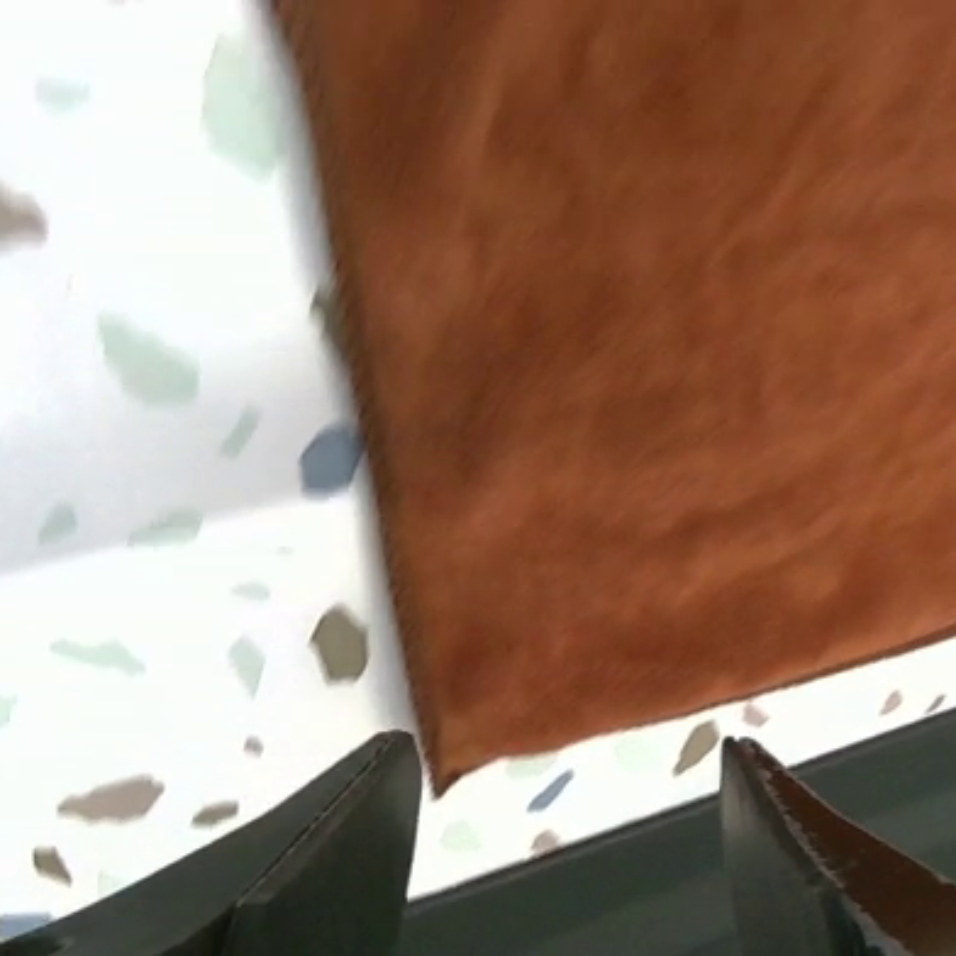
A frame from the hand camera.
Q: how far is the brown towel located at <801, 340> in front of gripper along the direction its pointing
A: About 107mm.
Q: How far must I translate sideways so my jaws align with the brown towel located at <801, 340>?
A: 51mm to the right.
